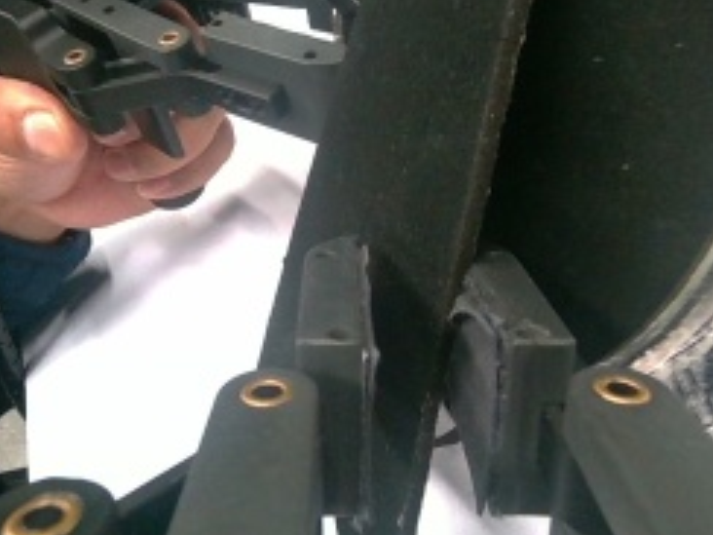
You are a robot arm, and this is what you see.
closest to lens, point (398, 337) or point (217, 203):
Point (398, 337)
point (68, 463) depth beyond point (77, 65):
8.5 cm
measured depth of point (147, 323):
25.4 cm
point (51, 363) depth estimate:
27.9 cm
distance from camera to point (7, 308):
27.7 cm
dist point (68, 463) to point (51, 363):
6.6 cm
